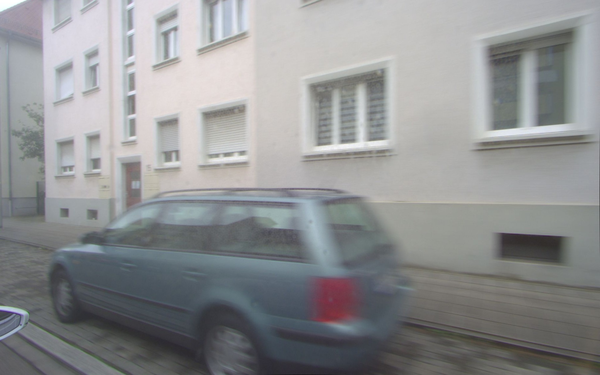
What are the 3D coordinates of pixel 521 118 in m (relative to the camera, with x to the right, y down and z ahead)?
(3.35, -1.09, 4.66)

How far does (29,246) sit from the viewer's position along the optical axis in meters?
8.72

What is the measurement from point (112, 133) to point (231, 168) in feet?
20.2

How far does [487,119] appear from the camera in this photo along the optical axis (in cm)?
482

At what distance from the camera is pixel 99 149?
11954 mm

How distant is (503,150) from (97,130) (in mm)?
12989

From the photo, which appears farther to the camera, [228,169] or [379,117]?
[228,169]

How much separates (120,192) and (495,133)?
37.8ft

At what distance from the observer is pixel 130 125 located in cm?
1104

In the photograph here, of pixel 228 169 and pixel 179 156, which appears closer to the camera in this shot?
pixel 228 169

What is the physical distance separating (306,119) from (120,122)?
8178 millimetres

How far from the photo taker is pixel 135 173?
11.9 m

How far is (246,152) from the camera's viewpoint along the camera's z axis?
26.5ft

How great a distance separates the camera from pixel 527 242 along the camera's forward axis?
4.53 meters

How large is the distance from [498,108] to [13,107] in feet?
78.9

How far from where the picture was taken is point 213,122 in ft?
28.3

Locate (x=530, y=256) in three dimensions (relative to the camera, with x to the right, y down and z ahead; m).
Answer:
(3.41, 0.91, 4.55)

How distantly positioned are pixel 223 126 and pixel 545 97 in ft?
22.8

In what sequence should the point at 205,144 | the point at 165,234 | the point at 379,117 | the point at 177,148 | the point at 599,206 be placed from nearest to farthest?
the point at 165,234 < the point at 599,206 < the point at 379,117 < the point at 205,144 < the point at 177,148

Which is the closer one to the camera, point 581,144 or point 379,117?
point 581,144

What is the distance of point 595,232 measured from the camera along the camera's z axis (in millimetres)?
4004

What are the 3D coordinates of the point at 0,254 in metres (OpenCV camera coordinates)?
(-7.39, 1.45, 7.55)

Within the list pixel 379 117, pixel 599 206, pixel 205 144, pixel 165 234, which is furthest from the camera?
pixel 205 144
